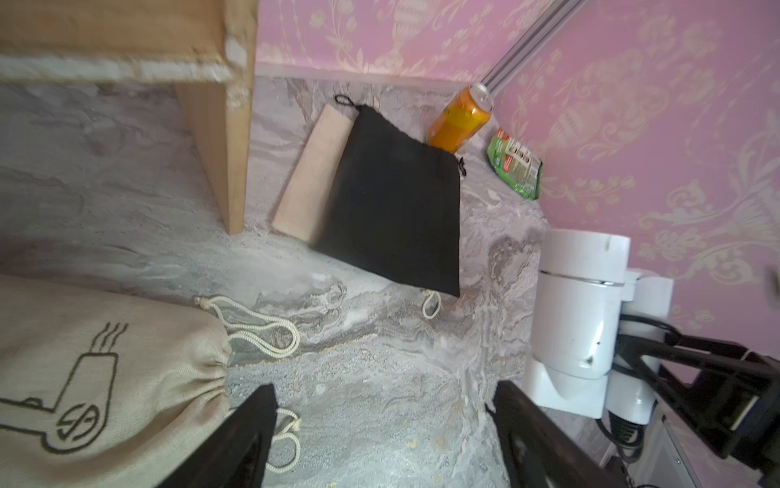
A robot must accept the correct claim about distance to the camera. Which does it accept: the beige pouch at [115, 364] is nearer or the black pouch at [391, 219] is nearer?
Answer: the beige pouch is nearer
If a portrait-mode effect kept the foreground crisp and blurred the background, which of the beige pouch at [115, 364] or the black pouch at [391, 219] would end up blurrier?
Answer: the black pouch
Starting at the black pouch at [391, 219] in the picture, which direction, left or right, leads horizontally to the beige pouch at [115, 364]?
Answer: left
Starting at the middle of the photo, does the path to the beige pouch at [115, 364] head towards or away from the left border?
Answer: towards
